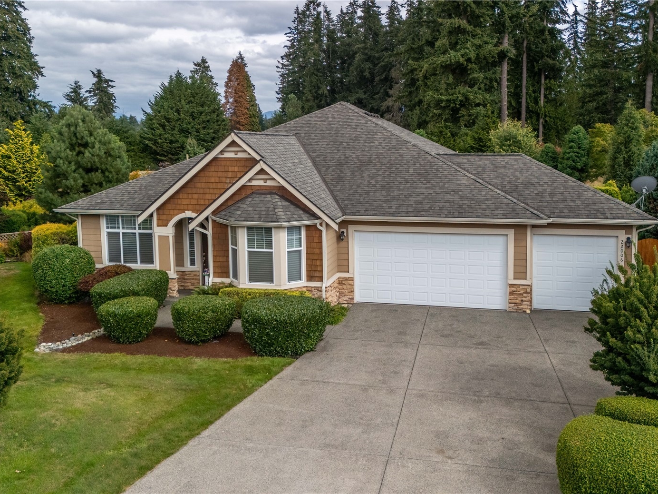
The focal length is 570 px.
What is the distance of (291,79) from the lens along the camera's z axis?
221ft

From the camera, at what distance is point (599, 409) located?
727 centimetres

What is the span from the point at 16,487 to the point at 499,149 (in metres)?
25.4

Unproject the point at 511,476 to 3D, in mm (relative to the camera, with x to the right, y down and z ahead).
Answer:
(2275, 2855, 7000)

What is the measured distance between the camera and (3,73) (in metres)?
45.6

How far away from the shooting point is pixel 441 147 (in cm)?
2297

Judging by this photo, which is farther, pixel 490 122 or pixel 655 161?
pixel 490 122

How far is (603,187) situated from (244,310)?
57.2ft

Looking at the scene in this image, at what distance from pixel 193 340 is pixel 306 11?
63.7 meters

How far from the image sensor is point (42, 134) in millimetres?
38010

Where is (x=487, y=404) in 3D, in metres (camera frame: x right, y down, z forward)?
(2.60, 2.58, 9.25)

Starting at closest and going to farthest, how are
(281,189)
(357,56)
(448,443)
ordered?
1. (448,443)
2. (281,189)
3. (357,56)

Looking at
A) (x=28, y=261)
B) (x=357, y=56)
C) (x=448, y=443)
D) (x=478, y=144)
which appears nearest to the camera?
(x=448, y=443)

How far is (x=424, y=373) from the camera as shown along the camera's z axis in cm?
1075

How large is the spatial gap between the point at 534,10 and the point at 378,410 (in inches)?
1406

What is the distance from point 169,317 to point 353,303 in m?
5.00

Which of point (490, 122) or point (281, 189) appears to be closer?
point (281, 189)

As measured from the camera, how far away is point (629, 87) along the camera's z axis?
121 feet

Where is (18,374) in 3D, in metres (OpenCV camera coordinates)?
(-4.46, 1.83, 8.44)

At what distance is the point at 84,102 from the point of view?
64495 millimetres

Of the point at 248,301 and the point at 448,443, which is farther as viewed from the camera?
the point at 248,301

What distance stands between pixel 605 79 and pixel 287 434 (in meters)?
42.0

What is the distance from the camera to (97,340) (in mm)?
13305
